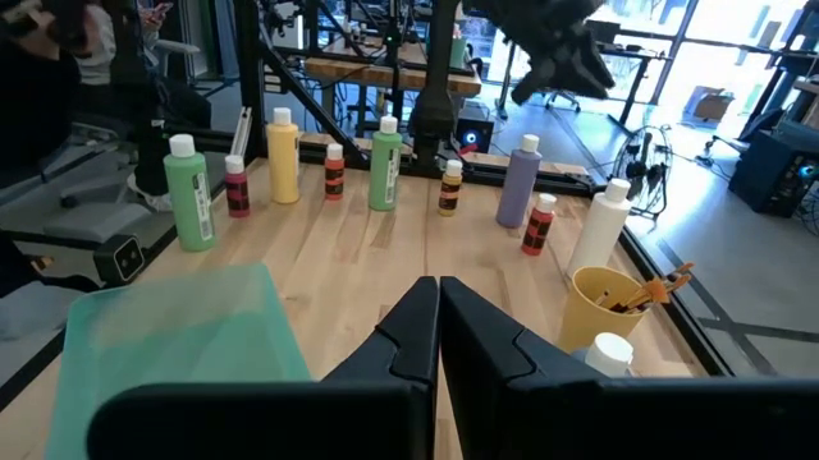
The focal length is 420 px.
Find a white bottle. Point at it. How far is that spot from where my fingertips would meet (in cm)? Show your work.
Where the fingertips would meet: pixel (446, 299), depth ≈ 10.9 cm
White bottle: pixel (609, 210), depth ≈ 55.7 cm
Forward = object depth - fingertip depth = 55.7 - 10.9 = 44.8 cm
Right of the fingertips ≈ 26.3 cm
Down from the fingertips ≈ -4.3 cm
Total distance = √(forward² + right² + down²) = √(44.8² + 26.3² + (-4.3)²) = 52.1 cm
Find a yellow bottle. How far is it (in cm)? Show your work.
Position in the image: (283, 132)
Edge pixels: (281, 107), (284, 203)
Span in pixels = √((284 - 281)² + (203 - 107)²) = 96 px
True span ≈ 16.3 cm
Depth = focal length · true span / span in pixels = 420 · 16.3 / 96 = 71.3 cm
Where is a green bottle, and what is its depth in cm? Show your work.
Position in the image: (186, 168)
Edge pixels: (179, 134), (201, 249)
Span in pixels = √((201 - 179)² + (249 - 134)²) = 117 px
True span ≈ 16.3 cm
Depth = focal length · true span / span in pixels = 420 · 16.3 / 117 = 58.5 cm
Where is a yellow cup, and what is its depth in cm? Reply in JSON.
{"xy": [590, 320], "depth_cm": 43.2}
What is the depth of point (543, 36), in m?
0.48
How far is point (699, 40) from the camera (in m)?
3.88
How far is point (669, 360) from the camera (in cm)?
50.8
